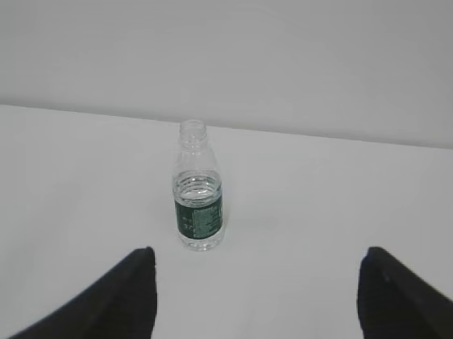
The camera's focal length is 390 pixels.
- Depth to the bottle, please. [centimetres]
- Seen from the camera, the bottle lies at a depth of 46.2 centimeters.
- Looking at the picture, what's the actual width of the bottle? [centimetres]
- Measured across, the bottle comes to 5.8 centimeters.
